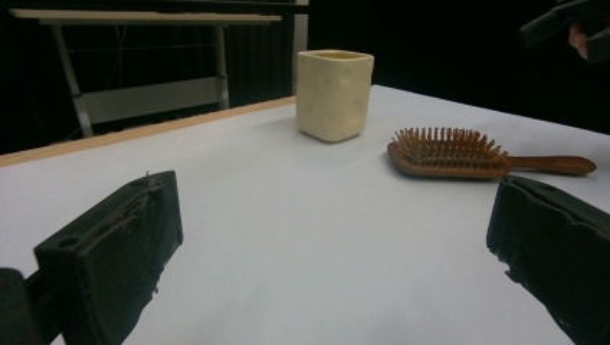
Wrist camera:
**Question:** Tell me the distance between the hairbrush at (452,153) and the cup at (333,71). A rough figure will do. Don't use digits.
**Answer:** seventeen centimetres

**Question:** What would you say the width of the cup is? A rough figure will do. Don't use digits.
**Answer:** ten centimetres

**Question:** What's the z-distance of the cup from the camera? A rough figure will do. Don't use digits.
**Answer:** thirty-seven centimetres

